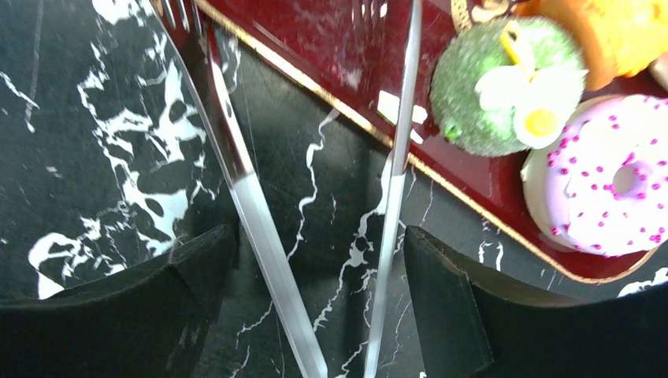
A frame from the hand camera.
**Question:** Measuring each object's horizontal distance from the right edge of the image, which is farther, the green cake @ [492, 90] or the pink donut @ [606, 189]?
**Answer:** the green cake

**Question:** Dragging a cursor across the photo from the left edge to the right edge, which would it pass first, the pink donut @ [606, 189] or the green cake @ [492, 90]?
**Answer:** the green cake

